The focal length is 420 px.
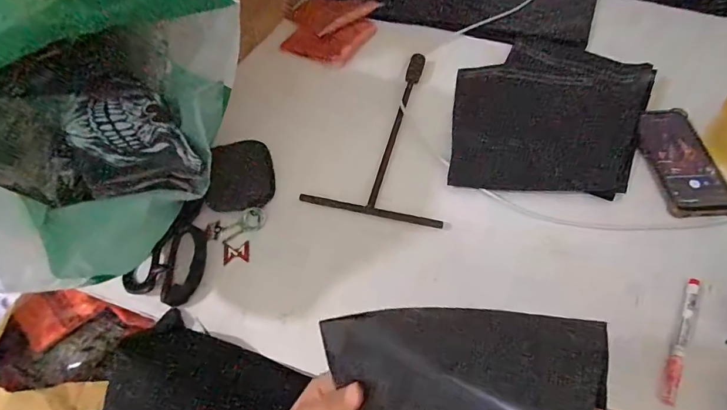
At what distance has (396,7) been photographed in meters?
0.761

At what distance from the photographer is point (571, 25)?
69.5 centimetres

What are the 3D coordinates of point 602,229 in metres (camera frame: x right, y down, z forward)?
(0.282, 0.028, 0.484)

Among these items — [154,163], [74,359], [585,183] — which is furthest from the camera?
[74,359]

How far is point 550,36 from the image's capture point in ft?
2.231

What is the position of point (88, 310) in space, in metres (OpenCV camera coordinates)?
(-0.498, 0.191, 0.774)

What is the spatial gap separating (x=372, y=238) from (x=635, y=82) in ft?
1.426

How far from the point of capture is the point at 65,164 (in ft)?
1.435

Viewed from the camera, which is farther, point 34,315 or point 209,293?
point 34,315

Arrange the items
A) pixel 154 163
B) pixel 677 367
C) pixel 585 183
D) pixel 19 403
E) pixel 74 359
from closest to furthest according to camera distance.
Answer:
1. pixel 677 367
2. pixel 154 163
3. pixel 585 183
4. pixel 19 403
5. pixel 74 359

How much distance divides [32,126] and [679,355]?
685mm

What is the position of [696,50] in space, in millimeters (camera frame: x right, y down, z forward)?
(589, -273, 721)

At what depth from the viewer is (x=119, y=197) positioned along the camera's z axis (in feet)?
1.408

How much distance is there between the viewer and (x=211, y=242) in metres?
0.500

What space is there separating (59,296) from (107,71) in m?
0.519

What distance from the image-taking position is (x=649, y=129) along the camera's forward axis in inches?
21.28

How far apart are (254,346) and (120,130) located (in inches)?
10.92

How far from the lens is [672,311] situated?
0.424 meters

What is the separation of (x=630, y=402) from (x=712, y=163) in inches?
12.82

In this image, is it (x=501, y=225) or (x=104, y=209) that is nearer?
(x=104, y=209)

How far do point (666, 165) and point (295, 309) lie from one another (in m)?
0.487

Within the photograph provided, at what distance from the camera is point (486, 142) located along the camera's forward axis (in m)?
0.550

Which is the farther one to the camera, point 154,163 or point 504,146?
point 504,146
